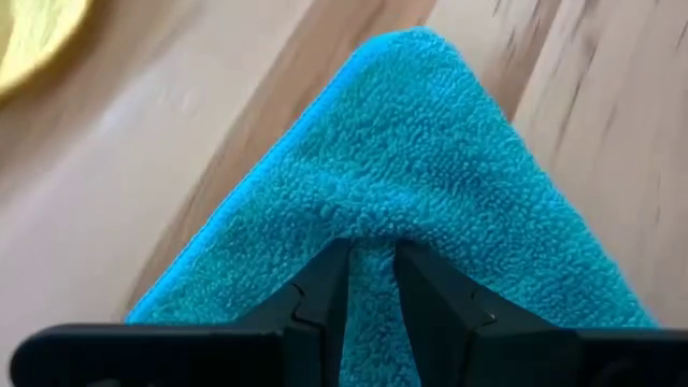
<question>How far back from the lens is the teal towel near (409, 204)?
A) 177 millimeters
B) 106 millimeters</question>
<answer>B)</answer>
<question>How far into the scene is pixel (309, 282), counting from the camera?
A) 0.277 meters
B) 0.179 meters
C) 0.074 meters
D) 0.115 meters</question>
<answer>C)</answer>
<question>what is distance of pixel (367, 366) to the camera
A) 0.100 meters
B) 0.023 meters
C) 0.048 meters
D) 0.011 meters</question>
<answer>A)</answer>
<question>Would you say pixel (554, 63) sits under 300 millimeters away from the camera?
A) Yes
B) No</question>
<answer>A)</answer>
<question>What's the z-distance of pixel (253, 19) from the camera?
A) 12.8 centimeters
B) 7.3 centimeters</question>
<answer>A)</answer>
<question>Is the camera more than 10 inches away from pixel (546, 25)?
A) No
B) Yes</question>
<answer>A)</answer>
